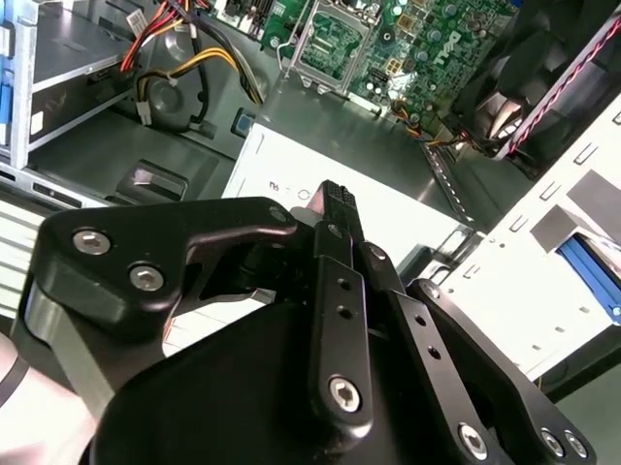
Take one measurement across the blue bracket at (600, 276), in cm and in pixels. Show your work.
True size ≈ 2.1 cm
Edge pixels: (589, 286), (609, 270)
Apparent size = sqrt((609 - 589)^2 + (286 - 270)^2) = 26 px
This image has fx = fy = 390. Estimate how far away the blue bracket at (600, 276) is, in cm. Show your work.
Depth = focal length * true size / apparent size = 390 * 2.1 / 26 = 31.5 cm
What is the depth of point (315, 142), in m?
0.212
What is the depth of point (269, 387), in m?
0.068
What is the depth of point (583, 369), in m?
1.715
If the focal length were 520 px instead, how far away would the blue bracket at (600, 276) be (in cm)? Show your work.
Depth = focal length * true size / apparent size = 520 * 2.1 / 26 = 42.0 cm
